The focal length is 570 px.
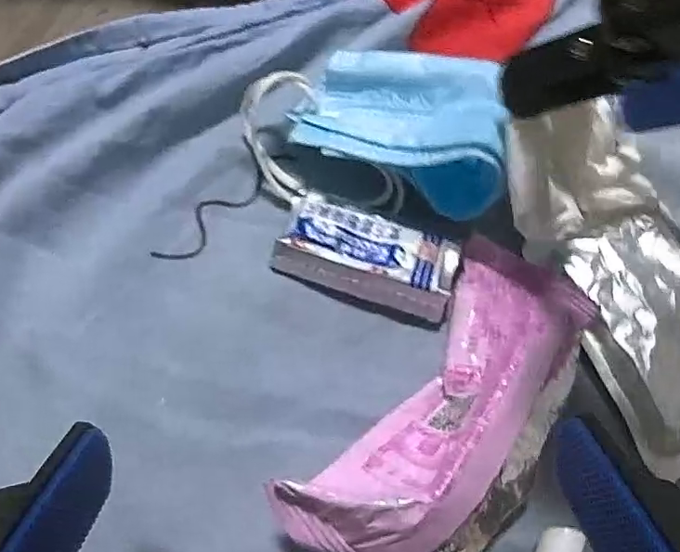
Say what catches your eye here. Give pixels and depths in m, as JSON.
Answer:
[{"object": "blue cartoon-print cloth", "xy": [111, 305], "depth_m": 0.173}, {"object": "silver foil pouch", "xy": [669, 333], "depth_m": 0.171}, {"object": "blue face mask", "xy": [399, 120], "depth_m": 0.182}, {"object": "small printed pack", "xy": [367, 250], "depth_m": 0.179}, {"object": "pink wrapper", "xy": [455, 417], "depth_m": 0.153}]

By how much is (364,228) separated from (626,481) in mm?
117

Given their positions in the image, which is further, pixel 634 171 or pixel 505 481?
pixel 634 171

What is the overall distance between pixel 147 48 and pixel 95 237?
84 millimetres

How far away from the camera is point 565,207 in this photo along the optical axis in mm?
156

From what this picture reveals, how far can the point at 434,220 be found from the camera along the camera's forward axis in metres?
0.20

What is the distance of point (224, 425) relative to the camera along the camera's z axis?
16.1 centimetres

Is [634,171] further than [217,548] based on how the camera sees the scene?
Yes

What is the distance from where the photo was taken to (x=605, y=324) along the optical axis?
175mm

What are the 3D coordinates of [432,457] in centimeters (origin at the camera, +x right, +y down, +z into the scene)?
(2.4, 4.7, 14.3)

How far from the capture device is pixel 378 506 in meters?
0.13

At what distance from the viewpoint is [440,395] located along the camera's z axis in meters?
0.16

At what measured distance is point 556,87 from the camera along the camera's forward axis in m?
0.13

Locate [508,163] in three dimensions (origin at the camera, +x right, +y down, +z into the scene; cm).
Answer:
(4.7, -3.1, 15.2)

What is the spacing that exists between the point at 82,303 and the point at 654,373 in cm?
18.9

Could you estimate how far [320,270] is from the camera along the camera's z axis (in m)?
0.18

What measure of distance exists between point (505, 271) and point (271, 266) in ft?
0.25

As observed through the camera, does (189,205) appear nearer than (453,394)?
No
